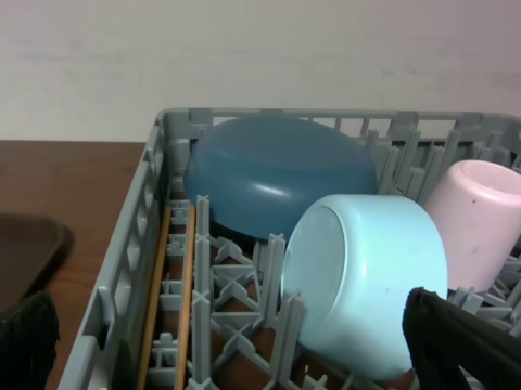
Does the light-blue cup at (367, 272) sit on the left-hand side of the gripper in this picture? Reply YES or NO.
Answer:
NO
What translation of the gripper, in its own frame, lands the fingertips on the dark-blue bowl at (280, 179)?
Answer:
4.7 cm to the right / 4.1 cm down / 20.3 cm forward
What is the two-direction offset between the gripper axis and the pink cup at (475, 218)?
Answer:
17.7 cm to the right / 4.7 cm down
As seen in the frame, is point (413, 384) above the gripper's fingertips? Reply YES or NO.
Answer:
NO
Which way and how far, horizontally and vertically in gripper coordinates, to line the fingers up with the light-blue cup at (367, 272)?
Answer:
7.5 cm to the right / 4.2 cm down
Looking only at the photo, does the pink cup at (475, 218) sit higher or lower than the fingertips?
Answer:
higher
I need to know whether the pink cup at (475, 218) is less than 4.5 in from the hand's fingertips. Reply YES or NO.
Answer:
NO
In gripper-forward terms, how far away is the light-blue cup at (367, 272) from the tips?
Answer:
7.7 cm
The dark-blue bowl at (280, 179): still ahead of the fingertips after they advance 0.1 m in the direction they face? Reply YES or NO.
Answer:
YES
